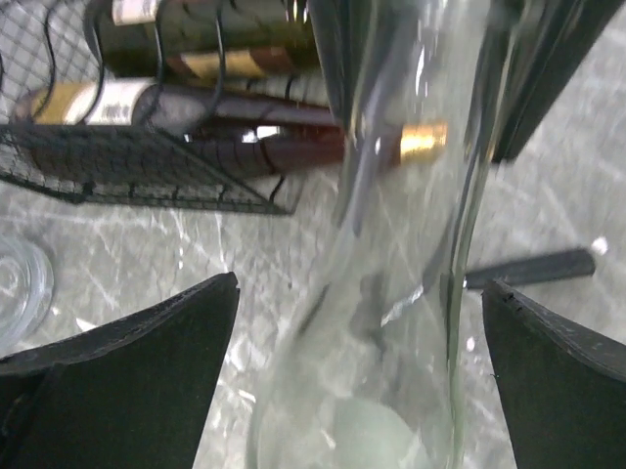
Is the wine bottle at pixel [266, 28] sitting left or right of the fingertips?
Left
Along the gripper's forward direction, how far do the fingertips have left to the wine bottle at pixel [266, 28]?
Approximately 8.2 in
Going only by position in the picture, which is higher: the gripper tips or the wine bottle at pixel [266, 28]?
The wine bottle at pixel [266, 28]
